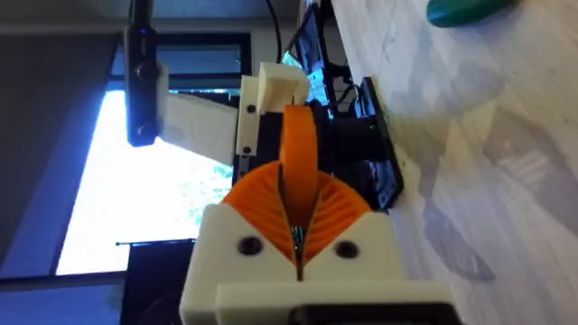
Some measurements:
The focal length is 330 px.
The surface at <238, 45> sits 197.1 centimeters from the camera.
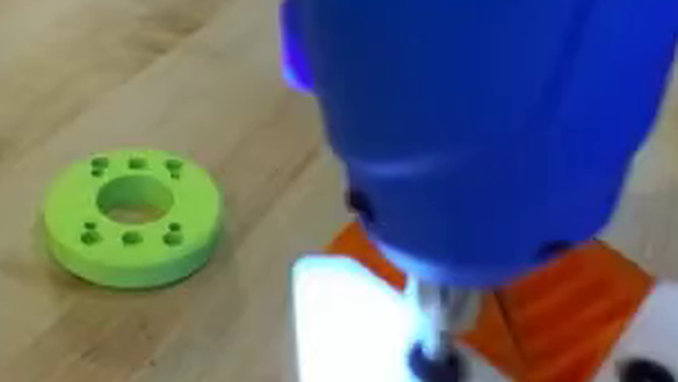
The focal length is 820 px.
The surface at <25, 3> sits 57.8 centimeters from the camera.
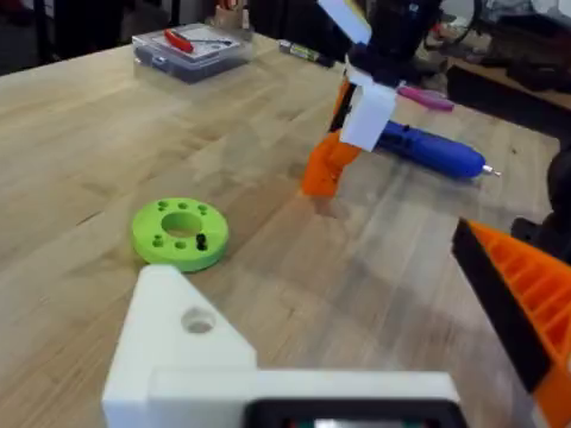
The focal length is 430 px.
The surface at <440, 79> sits 158.4 centimeters from the camera.
